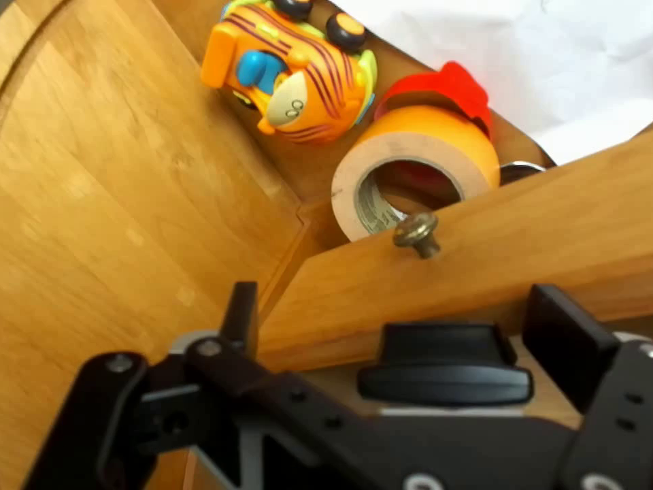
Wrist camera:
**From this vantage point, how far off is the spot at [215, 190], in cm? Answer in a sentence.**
I'd estimate 40.8 cm.

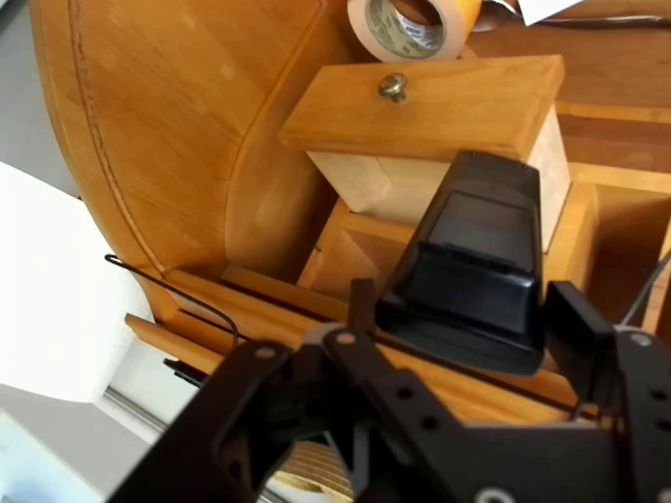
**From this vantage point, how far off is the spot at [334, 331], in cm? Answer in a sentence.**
I'd estimate 12.7 cm.

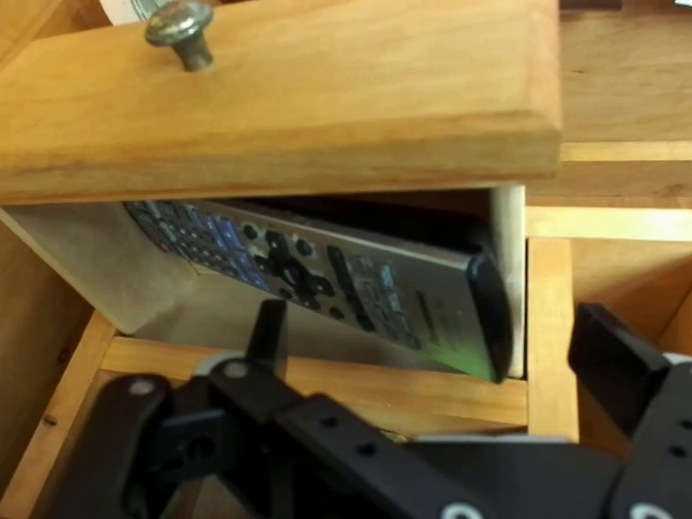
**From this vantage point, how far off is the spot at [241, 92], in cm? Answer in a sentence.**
I'd estimate 14.4 cm.

